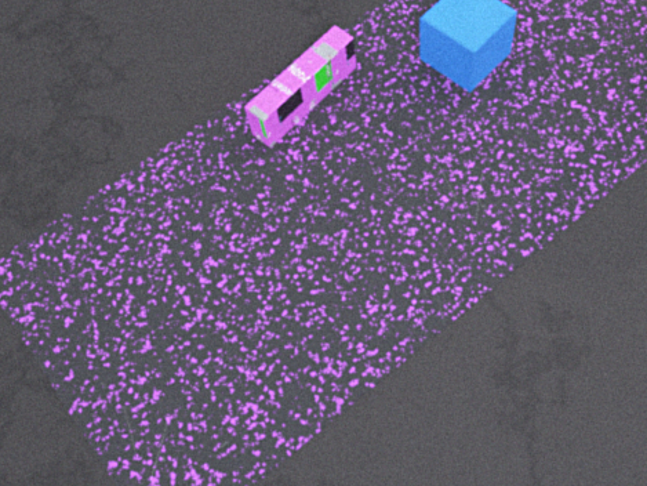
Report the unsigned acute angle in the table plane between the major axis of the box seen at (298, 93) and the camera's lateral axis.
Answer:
47°
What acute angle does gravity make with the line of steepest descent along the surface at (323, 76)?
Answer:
1°
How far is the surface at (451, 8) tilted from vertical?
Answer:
90°
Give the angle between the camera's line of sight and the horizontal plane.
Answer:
64°
